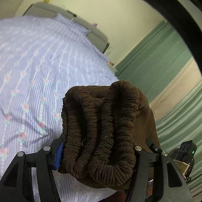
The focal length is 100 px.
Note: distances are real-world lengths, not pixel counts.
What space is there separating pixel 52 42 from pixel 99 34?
1432mm

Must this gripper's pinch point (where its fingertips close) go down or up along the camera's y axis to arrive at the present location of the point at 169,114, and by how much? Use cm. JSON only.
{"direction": "down", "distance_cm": 13.6}

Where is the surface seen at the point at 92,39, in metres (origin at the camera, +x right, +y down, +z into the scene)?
(-0.126, -1.172, 1.566)

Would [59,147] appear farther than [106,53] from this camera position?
No

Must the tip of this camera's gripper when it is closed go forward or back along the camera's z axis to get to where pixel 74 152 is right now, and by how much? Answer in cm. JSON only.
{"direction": "back", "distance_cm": 5.3}

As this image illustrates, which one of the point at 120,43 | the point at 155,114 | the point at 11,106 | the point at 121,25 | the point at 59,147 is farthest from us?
the point at 120,43

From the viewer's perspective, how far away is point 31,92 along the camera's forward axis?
240mm

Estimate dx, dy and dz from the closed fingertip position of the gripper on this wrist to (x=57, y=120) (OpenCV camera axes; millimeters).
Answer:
(-113, 17, 127)

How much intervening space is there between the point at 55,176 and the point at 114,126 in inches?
8.38

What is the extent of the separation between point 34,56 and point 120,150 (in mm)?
491

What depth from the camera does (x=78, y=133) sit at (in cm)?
8.8

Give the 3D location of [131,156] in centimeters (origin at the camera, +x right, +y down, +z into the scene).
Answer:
(2.5, 4.3, 6.4)

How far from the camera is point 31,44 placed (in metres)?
0.373

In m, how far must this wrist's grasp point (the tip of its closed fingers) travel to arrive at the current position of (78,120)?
0.042

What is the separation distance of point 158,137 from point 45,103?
1494 mm

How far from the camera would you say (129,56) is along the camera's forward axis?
6.891 ft

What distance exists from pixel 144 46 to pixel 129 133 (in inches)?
94.58

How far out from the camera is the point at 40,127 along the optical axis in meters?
0.208

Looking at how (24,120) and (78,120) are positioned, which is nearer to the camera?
(78,120)

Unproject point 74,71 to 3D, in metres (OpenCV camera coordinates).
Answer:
(-0.149, -0.167, 0.510)

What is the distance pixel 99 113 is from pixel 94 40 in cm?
191.5

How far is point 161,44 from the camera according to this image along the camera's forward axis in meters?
1.493

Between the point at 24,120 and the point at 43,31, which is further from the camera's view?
the point at 43,31

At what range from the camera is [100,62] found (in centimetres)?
115.1

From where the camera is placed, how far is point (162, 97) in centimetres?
135.2

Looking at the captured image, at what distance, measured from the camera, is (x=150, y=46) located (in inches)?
67.01

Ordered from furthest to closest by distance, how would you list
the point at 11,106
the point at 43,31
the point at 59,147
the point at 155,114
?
the point at 155,114
the point at 43,31
the point at 11,106
the point at 59,147
